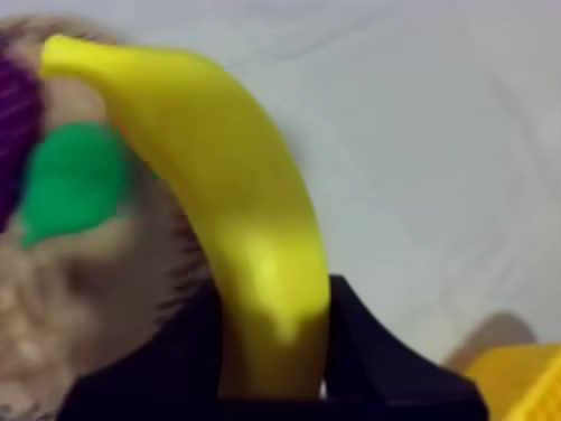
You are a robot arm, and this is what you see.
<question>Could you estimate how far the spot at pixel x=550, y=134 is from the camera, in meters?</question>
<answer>0.411</answer>
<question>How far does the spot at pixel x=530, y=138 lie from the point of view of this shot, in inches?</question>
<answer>15.8</answer>
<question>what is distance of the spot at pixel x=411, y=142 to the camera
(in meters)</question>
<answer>0.352</answer>
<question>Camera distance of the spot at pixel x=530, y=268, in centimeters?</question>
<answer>38.9</answer>
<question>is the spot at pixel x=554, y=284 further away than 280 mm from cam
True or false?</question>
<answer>true</answer>
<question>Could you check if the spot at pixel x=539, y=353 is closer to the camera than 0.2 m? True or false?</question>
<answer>false</answer>
